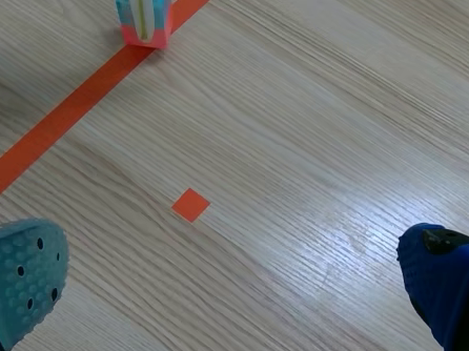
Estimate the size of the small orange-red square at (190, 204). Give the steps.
Real size: about 2.0 cm
Endpoints: (181, 216), (199, 195)
Size in pixels = sqrt((199 - 181)^2 + (216 - 195)^2) = 28 px
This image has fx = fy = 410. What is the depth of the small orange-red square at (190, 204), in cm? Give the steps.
Depth = focal length * real size / size in pixels = 410 * 2.0 / 28 = 29.3 cm
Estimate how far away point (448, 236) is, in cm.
9.5
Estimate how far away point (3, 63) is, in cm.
30.8
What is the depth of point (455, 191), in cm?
33.9
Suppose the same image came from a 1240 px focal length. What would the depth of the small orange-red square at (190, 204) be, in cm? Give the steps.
Depth = focal length * real size / size in pixels = 1240 * 2.0 / 28 = 88.6 cm
